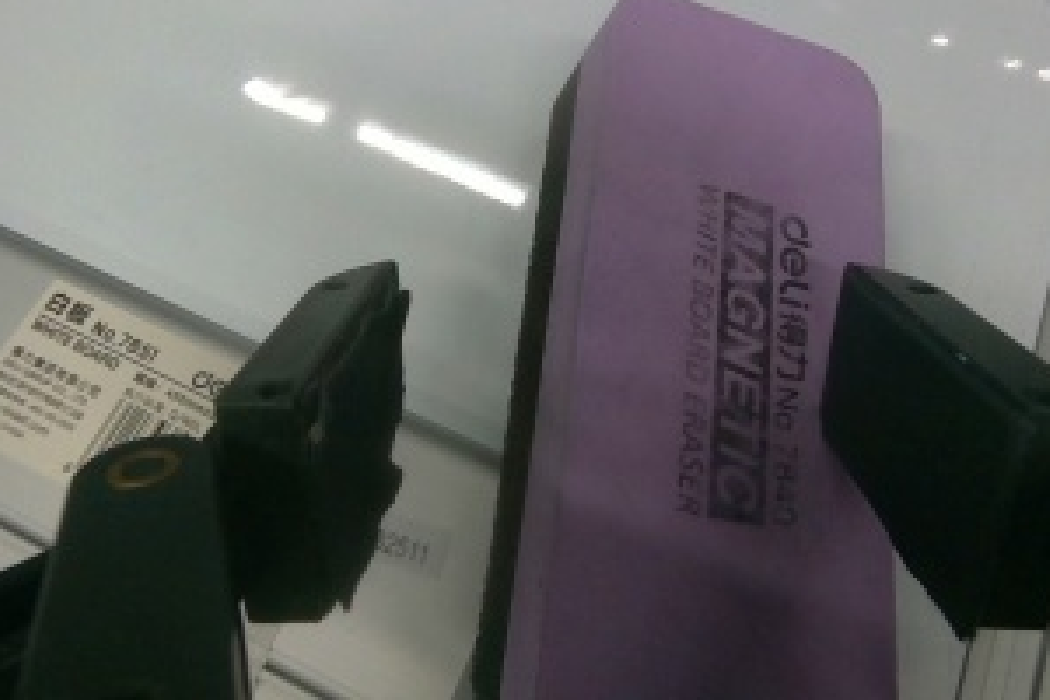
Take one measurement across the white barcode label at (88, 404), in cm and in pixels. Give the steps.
Physical size: about 3.1 cm
Opposite edges: (53, 475), (135, 312)
Apparent size = sqrt((135 - 53)^2 + (475 - 312)^2) = 182 px
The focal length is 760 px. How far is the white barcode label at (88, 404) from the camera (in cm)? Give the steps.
Depth = focal length * physical size / apparent size = 760 * 3.1 / 182 = 12.9 cm
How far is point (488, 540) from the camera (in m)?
0.129
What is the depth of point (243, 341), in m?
0.145
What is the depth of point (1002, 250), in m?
0.149
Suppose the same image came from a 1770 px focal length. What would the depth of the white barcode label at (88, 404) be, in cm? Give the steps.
Depth = focal length * physical size / apparent size = 1770 * 3.1 / 182 = 30.1 cm
